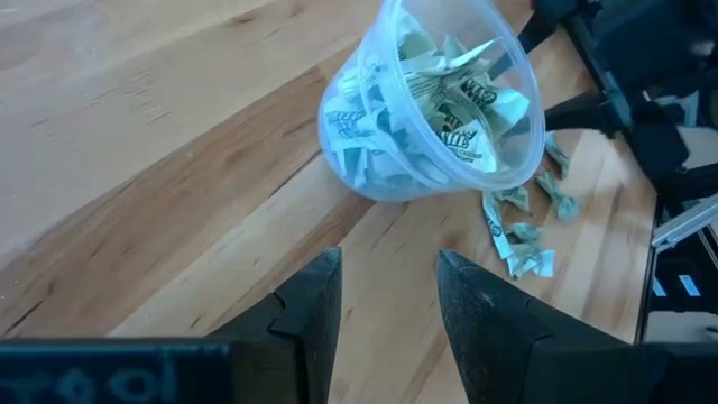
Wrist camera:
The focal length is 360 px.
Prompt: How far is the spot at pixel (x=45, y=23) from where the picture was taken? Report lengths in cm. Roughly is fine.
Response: The spot at pixel (x=45, y=23) sits about 15 centimeters away.

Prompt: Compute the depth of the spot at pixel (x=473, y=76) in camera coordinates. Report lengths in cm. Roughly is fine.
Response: I'd say 18 centimeters.

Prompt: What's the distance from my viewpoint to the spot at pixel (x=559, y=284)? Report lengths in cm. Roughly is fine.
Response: Maybe 32 centimeters.

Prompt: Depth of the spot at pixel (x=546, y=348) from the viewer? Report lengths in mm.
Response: It's roughly 56 millimeters from the lens.

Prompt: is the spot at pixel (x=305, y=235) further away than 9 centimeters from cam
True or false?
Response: True.

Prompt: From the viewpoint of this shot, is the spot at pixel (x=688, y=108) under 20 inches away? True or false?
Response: False.

